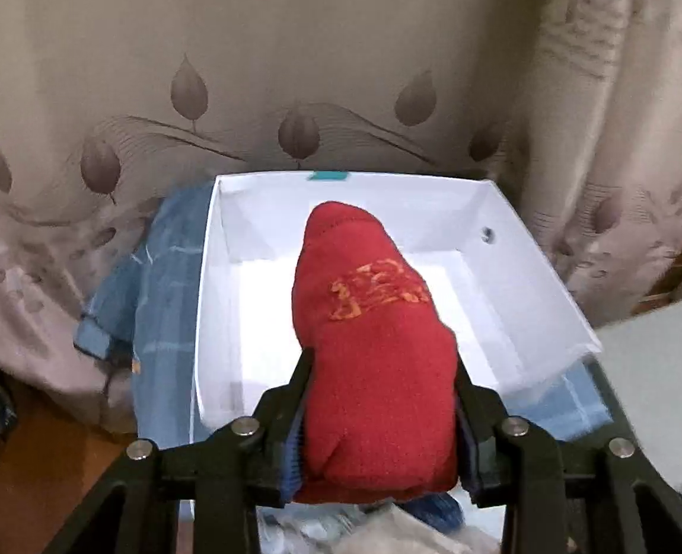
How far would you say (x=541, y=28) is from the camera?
0.853ft

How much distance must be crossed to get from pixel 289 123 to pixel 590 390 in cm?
50.6

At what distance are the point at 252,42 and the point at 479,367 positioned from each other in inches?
17.08

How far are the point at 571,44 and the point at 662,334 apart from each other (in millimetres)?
513

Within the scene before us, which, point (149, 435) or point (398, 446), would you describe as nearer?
point (398, 446)

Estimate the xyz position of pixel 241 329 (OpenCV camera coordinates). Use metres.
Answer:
(-0.098, 0.052, 0.347)

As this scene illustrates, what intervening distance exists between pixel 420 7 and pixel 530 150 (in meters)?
0.213

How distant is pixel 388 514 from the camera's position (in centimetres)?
34.3

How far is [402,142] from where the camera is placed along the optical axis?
0.489 meters

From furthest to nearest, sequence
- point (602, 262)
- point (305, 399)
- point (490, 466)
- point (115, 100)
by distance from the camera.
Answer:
point (602, 262), point (115, 100), point (305, 399), point (490, 466)

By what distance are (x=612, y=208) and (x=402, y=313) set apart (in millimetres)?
531

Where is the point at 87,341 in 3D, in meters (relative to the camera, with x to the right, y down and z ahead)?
(-0.384, 0.101, 0.446)

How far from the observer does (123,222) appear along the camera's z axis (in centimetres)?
47.6

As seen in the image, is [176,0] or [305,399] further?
[176,0]

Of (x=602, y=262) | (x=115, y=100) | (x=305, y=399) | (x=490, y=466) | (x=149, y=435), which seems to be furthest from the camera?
(x=602, y=262)

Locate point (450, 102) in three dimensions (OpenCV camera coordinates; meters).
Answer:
(0.141, -0.230, 0.424)

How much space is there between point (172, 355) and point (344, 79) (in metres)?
0.363

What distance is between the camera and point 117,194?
1.454 ft

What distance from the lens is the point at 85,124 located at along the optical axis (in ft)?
1.143

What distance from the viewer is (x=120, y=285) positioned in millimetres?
469

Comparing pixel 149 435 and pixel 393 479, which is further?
pixel 149 435

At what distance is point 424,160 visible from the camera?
522 millimetres

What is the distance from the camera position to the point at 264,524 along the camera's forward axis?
36.2 cm
